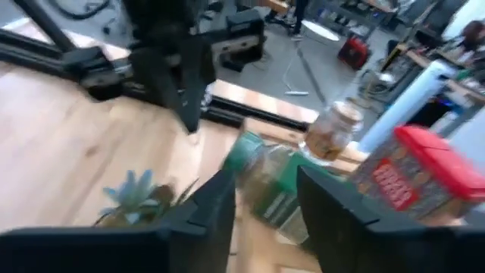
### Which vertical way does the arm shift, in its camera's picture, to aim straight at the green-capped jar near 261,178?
down

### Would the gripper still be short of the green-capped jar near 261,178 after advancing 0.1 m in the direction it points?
No

